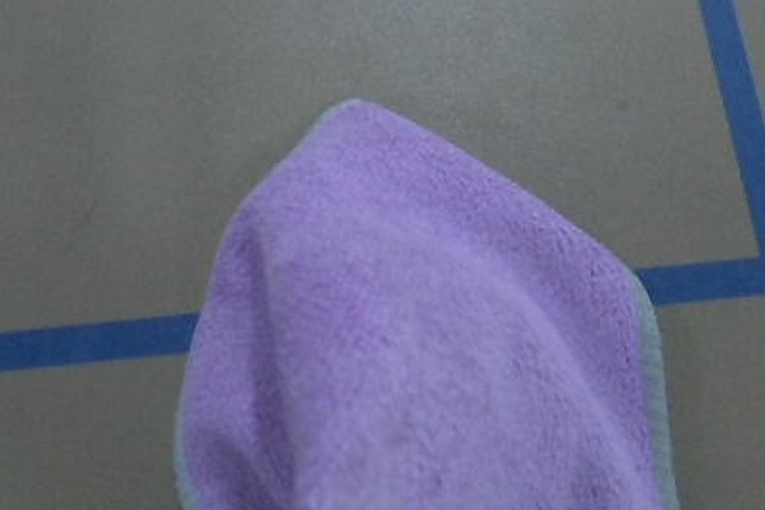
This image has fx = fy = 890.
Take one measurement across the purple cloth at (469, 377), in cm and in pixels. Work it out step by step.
Real size ~ 11.7 cm
Endpoints: (186, 377), (660, 377)
Size in the image = 660 - 186 = 474 px
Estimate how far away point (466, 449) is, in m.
0.162
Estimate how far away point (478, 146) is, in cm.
24.8
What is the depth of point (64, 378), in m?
0.230
